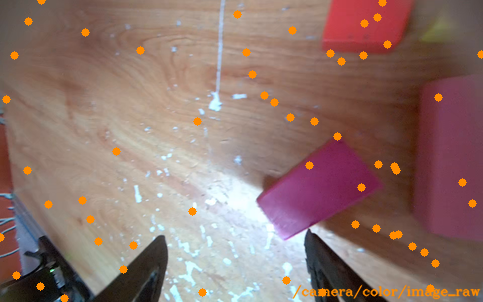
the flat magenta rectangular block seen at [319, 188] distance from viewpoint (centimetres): 9.5
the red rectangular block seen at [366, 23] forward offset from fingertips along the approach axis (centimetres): 2.8
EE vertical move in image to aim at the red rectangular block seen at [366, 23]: up
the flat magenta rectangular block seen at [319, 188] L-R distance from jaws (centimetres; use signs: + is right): 4.6
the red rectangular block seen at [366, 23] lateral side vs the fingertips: right
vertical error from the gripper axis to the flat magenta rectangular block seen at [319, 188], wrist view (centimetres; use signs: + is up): 2.6
